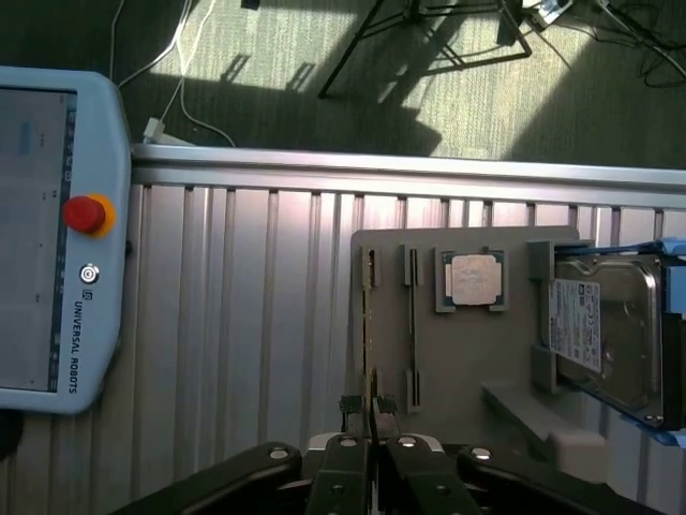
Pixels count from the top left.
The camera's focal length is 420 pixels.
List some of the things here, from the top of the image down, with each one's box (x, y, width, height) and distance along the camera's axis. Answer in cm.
1. white cable: [160, 0, 76, 147]; 123.2 cm
2. silver CPU chip: [445, 254, 58, 52]; 37.1 cm
3. silver hard drive: [550, 255, 113, 172]; 26.6 cm

